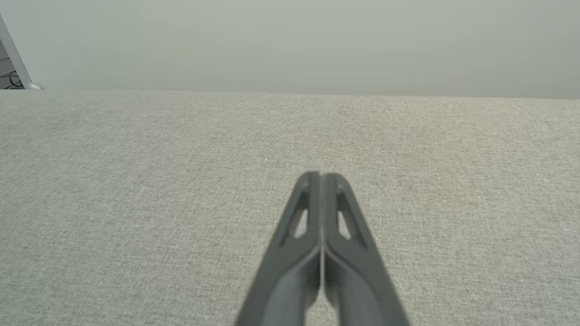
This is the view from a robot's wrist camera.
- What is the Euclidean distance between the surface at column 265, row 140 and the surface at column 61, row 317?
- 20.2 cm.
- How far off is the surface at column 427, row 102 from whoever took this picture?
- 43.8 cm.
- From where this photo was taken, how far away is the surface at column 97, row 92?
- 52.0 cm.
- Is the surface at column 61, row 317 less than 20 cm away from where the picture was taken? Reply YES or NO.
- NO.
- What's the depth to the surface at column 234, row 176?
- 33.4 cm.
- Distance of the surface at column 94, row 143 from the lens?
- 39.5 cm.
